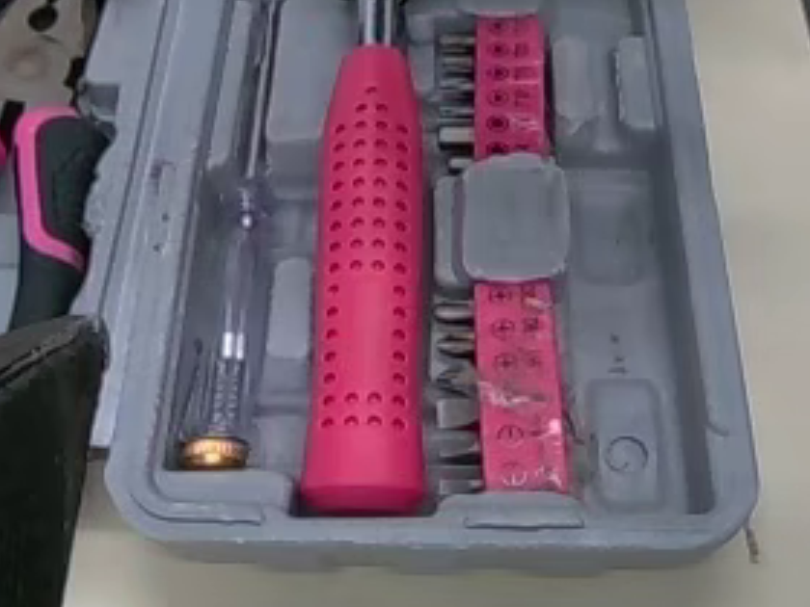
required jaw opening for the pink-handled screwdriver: 22 mm
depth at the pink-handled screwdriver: 234 mm
